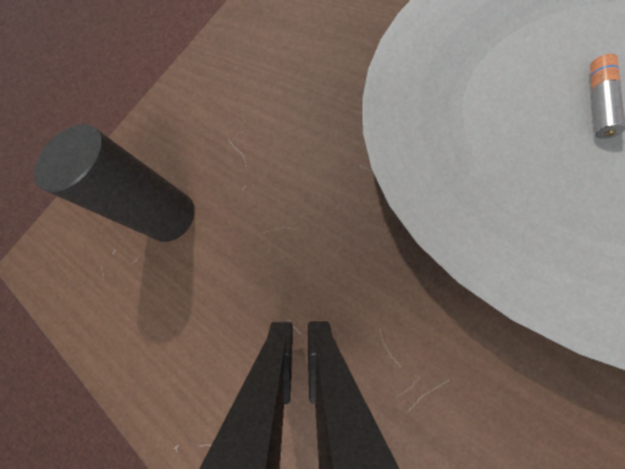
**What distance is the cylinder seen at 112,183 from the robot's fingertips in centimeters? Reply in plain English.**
The gap between the jaw tips and the cylinder seen at 112,183 is about 11.5 cm.

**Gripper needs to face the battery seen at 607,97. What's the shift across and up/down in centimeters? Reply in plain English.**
To line the gripper up with the battery seen at 607,97, it should move 14.9 cm right and 11.8 cm up.

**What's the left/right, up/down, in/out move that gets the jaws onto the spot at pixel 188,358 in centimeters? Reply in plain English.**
The fingertips will meet the spot at pixel 188,358 after a gripper-frame move of 6.1 cm left, 1.8 cm down and 2.0 cm forward.

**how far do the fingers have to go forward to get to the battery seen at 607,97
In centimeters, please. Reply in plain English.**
The gripper's remaining advance to be level with the battery seen at 607,97 is 0.5 cm.

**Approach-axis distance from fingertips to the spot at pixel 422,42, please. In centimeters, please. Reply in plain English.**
The forward offset of the spot at pixel 422,42 from the gripper's fingertips along the tool axis is 4.9 cm.

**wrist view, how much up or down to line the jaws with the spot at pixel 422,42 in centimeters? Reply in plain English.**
In tool coordinates, the vertical delta from the gripper's pointing axis to the spot at pixel 422,42 is 16.4 cm up.

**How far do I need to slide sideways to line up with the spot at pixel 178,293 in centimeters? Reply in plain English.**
The side-to-side move that centers the gripper on the spot at pixel 178,293 is 7.3 cm left.

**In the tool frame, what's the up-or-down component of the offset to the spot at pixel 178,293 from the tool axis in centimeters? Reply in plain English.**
For the arm to point straight at the spot at pixel 178,293, its up/down shift in the gripper's own frame is 1.3 cm up.

